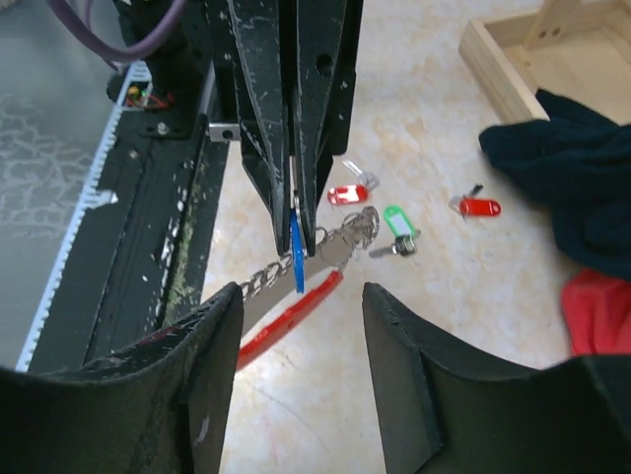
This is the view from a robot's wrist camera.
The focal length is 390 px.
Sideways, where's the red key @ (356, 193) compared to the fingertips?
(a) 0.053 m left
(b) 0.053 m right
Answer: b
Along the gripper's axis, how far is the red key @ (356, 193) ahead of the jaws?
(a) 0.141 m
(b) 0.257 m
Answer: b
